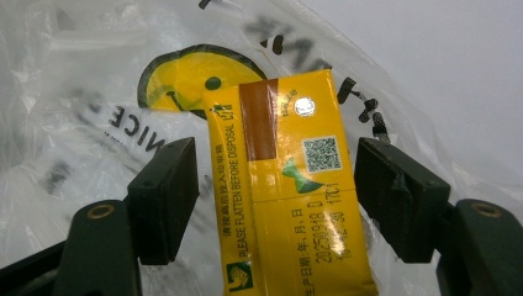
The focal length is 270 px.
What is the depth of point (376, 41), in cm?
20.0
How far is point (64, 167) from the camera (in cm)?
18.7
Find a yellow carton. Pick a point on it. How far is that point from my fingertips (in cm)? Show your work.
Where the fingertips would meet: pixel (282, 163), depth ≈ 11.2 cm
Yellow carton: pixel (292, 243), depth ≈ 7.0 cm
Ahead = object depth - fingertip depth = 7.0 - 11.2 = -4.2 cm
Right of the fingertips ≈ -0.1 cm
Down from the fingertips ≈ 1.8 cm
Total distance = sqrt(ahead^2 + right^2 + down^2) = sqrt((-4.2)^2 + (-0.1)^2 + 1.8^2) = 4.6 cm
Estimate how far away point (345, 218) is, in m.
0.071
